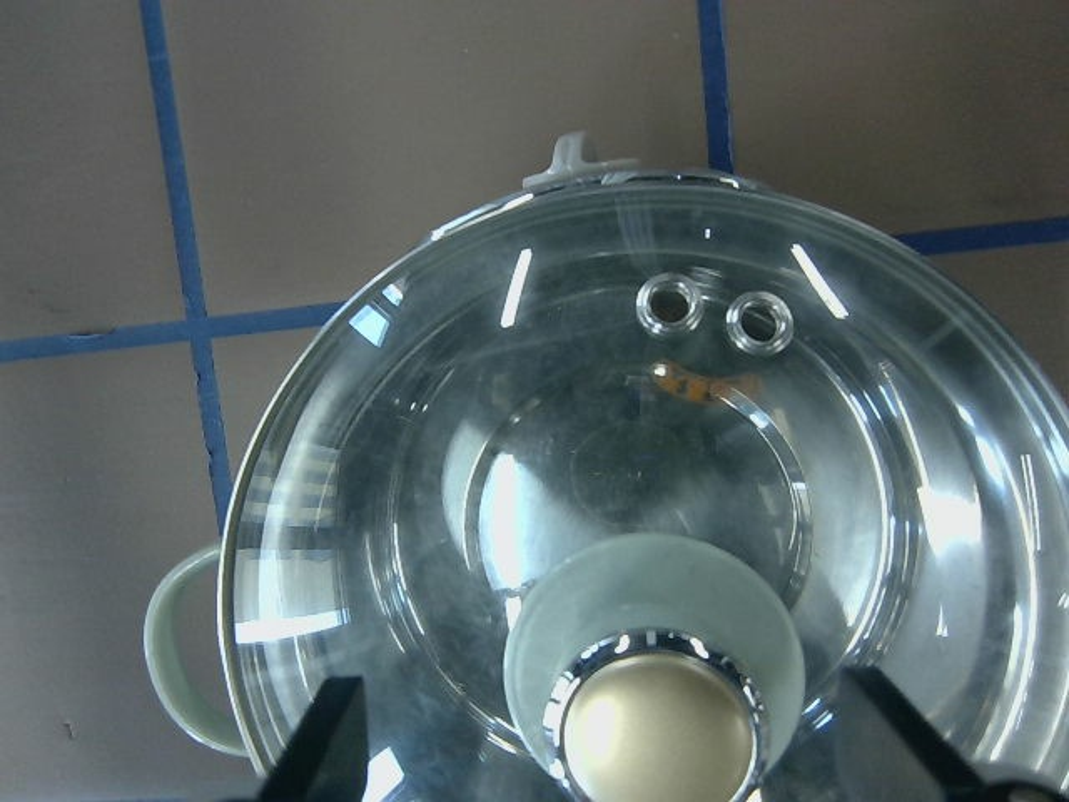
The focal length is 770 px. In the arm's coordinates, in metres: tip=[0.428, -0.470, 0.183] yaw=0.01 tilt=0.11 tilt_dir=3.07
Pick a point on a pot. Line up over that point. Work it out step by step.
Pot: at (662, 446)
Spot straight below the gripper: (596, 685)
Error right in the image ~ 0.019 m
Error up in the image ~ 0.030 m
Image right, in the arm's axes = (cos(yaw), sin(yaw)) = (cos(0.01), sin(0.01)) = (1.000, 0.010)
Image up, in the arm's axes = (-sin(yaw), cos(yaw)) = (-0.010, 1.000)
Move = error right * image right + error up * image up = 0.019 * (1.000, 0.010) + 0.030 * (-0.010, 1.000) = (0.019, 0.030) m
New position = tip + move = (0.428, -0.470) + (0.019, 0.030) = (0.447, -0.440) m
Length of the move = sqrt(0.019**2 + 0.030**2) = 0.036 m
Already lined up (within 0.02 m)? 0.036 >= 0.02, so no
